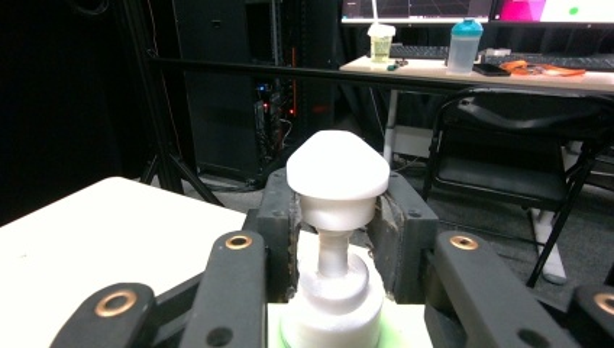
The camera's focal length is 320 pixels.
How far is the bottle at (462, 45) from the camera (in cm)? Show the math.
True size: about 8.2 cm
Endpoints: (451, 43), (477, 50)
Apparent size = sqrt((477 - 451)^2 + (50 - 43)^2) = 27 px
Depth = focal length * true size / apparent size = 320 * 8.2 / 27 = 97.2 cm
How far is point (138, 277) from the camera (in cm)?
41.0
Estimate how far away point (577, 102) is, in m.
0.728
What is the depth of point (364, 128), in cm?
198.7
